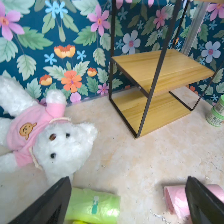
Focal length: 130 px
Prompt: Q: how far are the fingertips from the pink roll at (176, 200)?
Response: about 0.239 m

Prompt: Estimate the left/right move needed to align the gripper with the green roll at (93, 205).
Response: left: 0.072 m

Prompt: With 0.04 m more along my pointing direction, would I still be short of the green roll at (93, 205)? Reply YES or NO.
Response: YES

